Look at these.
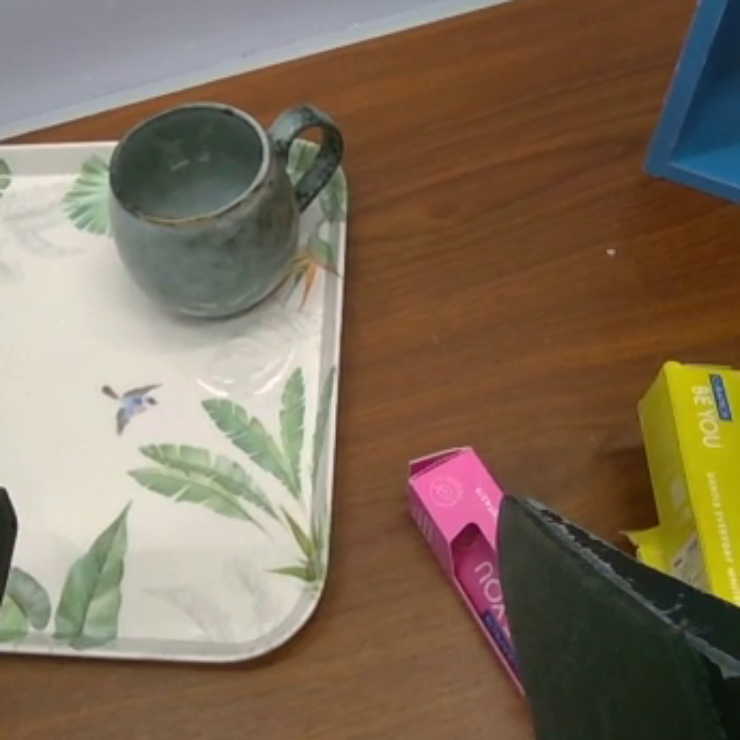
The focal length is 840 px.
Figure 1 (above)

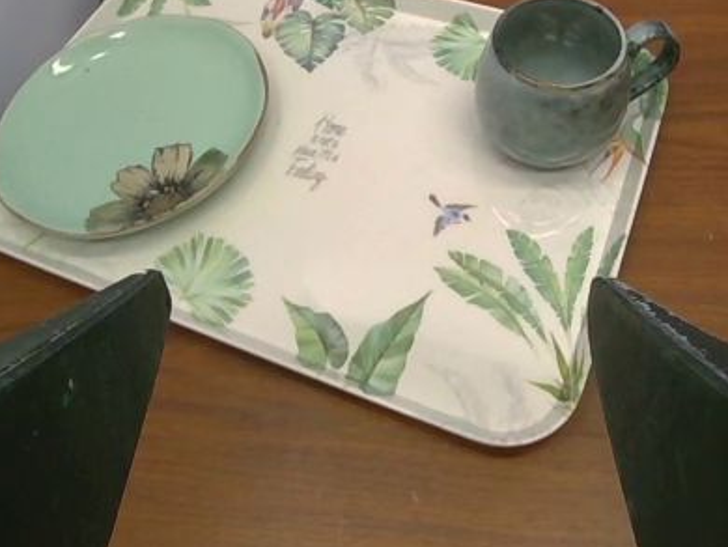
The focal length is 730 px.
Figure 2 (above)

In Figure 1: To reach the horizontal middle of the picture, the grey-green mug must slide right.
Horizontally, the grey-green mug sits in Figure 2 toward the right.
